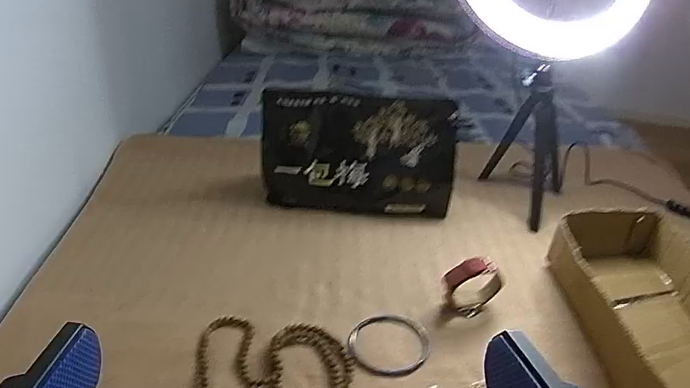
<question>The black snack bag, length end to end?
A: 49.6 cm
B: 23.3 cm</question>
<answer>B</answer>
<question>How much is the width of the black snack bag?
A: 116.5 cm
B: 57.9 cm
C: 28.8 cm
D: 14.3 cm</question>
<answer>D</answer>
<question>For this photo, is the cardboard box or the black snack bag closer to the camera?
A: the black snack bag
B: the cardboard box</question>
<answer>B</answer>
